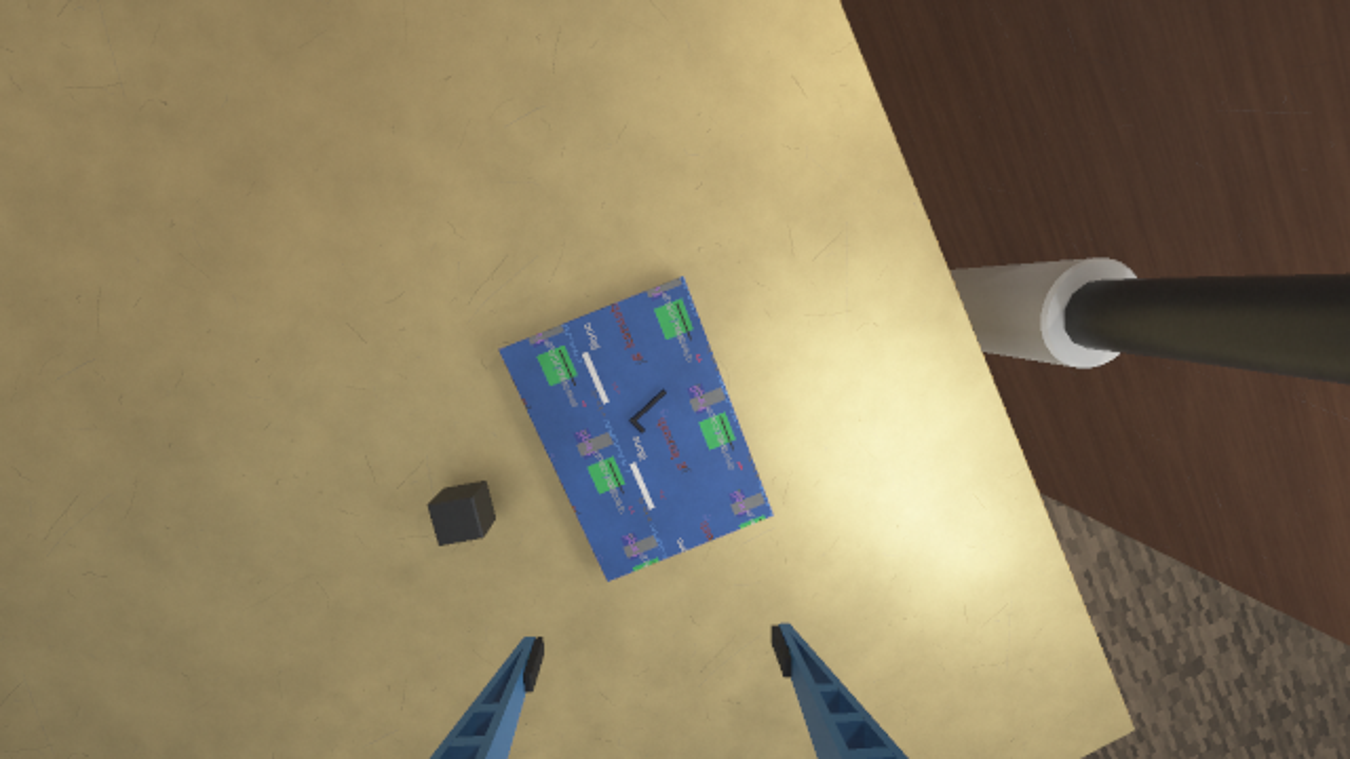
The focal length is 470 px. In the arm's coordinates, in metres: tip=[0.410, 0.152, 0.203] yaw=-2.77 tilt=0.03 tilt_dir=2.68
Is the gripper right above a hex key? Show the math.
Hex key: at (646, 410)
Where the gripper would land: (647, 426)
Error right in the picture: about -0.001 m
Error up in the picture: about 0.015 m
Picture right, in the arm's axes = (cos(yaw), sin(yaw)) = (cos(-2.77), sin(-2.77)) = (-0.932, -0.363)
Picture up, in the arm's axes = (-sin(yaw), cos(yaw)) = (0.363, -0.932)
Move = error right * picture right + error up * picture up = -0.001 * (-0.932, -0.363) + 0.015 * (0.363, -0.932) = (0.006, -0.014) m
Target = tip + move = (0.410, 0.152) + (0.006, -0.014) = (0.416, 0.138) m
Length of the move = sqrt(0.006^2 + (-0.014)^2) = 0.015 m
Lined up (within 0.02 m)? 0.015 < 0.02, so yes
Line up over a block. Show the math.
Block: at (463, 513)
Where the gripper would land: (647, 426)
Error right in the picture: about -0.142 m
Error up in the picture: about -0.058 m
Picture right, in the arm's axes = (cos(yaw), sin(yaw)) = (cos(-2.77), sin(-2.77)) = (-0.932, -0.363)
Picture up, in the arm's axes = (-sin(yaw), cos(yaw)) = (0.363, -0.932)
Move = error right * picture right + error up * picture up = -0.142 * (-0.932, -0.363) + (-0.058) * (0.363, -0.932) = (0.111, 0.106) m
Target = tip + move = (0.410, 0.152) + (0.111, 0.106) = (0.521, 0.258) m
Length of the move = sqrt(0.111^2 + 0.106^2) = 0.153 m
Lined up to begin with (within 0.02 m)? 0.153 >= 0.02, so no
